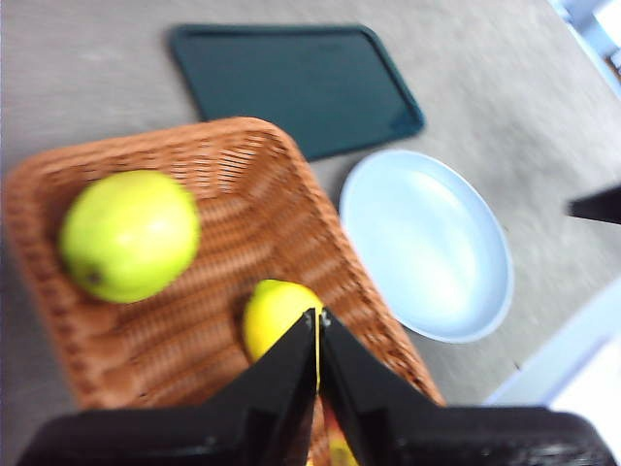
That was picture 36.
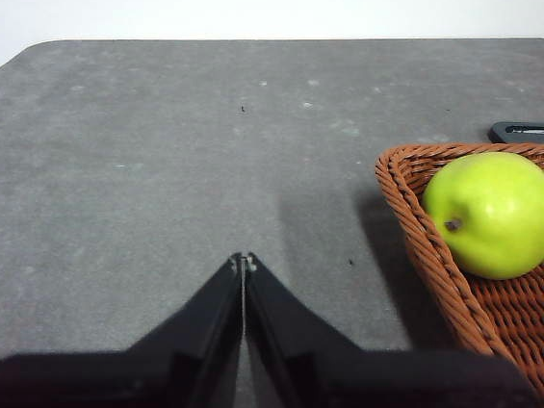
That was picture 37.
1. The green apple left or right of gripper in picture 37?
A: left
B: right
B
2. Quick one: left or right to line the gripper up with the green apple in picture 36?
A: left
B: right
A
